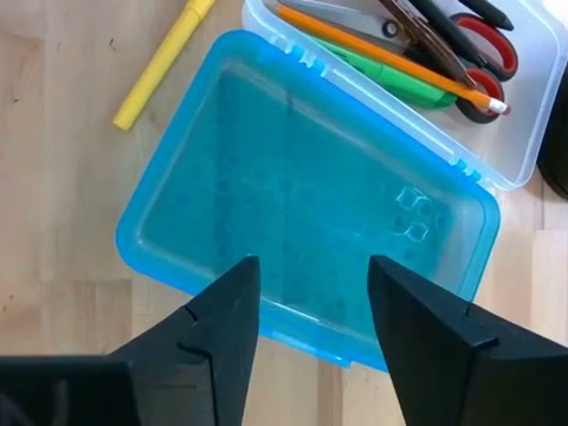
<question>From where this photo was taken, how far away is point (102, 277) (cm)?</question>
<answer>20.6 centimeters or so.</answer>
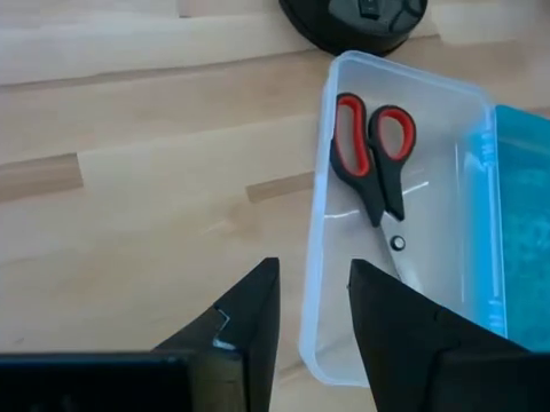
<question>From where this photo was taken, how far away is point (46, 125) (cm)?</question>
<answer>22.4 centimeters or so.</answer>
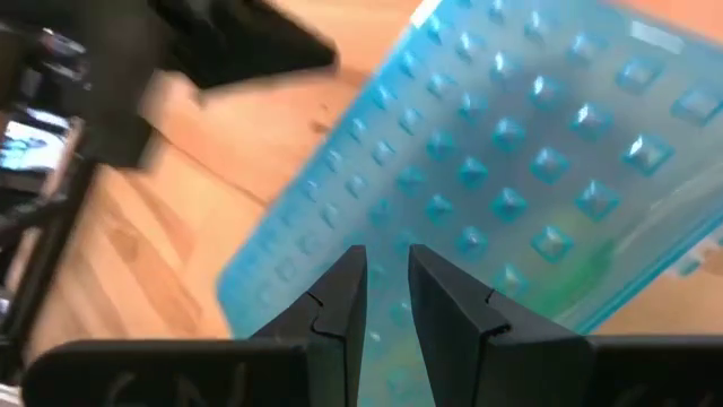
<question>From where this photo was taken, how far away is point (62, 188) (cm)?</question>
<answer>49.9 centimeters or so.</answer>
